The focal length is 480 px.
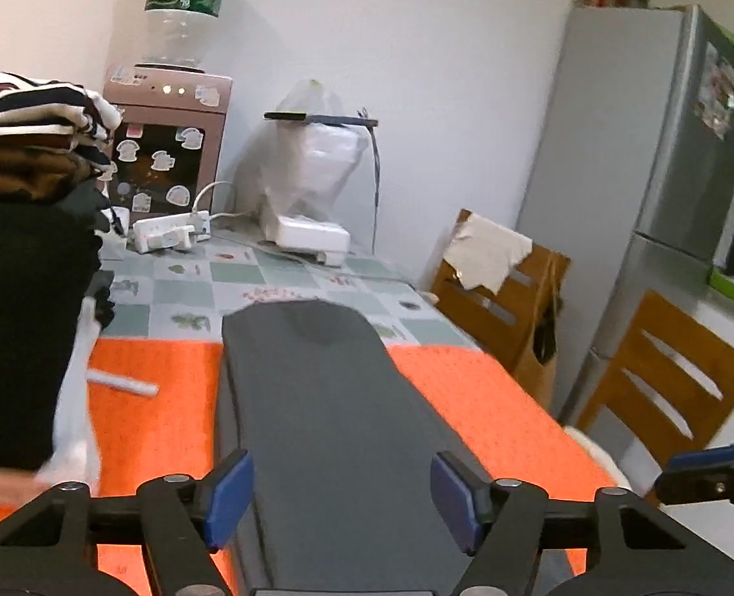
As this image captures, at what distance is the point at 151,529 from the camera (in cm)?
7.0

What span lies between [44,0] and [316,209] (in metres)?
0.882

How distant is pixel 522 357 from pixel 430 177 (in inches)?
23.97

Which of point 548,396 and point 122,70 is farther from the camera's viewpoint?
point 548,396

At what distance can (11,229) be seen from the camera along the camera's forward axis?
0.352 meters

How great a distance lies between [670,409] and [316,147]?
103.2 centimetres

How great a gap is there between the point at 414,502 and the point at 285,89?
1.092 meters

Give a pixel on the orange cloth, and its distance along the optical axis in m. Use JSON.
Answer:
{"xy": [499, 409], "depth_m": 0.588}

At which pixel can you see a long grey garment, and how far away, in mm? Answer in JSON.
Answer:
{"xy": [319, 390], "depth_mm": 467}

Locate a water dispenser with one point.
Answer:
[171, 138]

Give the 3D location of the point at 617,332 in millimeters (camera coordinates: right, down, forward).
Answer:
(721, 85, 1259)

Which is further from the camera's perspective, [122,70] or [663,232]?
[663,232]

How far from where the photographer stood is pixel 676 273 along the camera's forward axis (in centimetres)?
131.7

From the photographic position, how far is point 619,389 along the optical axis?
1124mm

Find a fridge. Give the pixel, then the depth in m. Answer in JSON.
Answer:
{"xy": [654, 165], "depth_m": 1.141}

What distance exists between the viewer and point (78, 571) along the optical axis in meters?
0.055

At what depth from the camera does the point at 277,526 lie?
11.78 inches

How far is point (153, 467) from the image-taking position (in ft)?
1.164

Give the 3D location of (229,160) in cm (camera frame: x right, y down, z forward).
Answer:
(-34.7, -35.9, 117.5)

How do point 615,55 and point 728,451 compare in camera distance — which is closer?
point 728,451

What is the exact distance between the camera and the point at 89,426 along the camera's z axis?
0.349 m
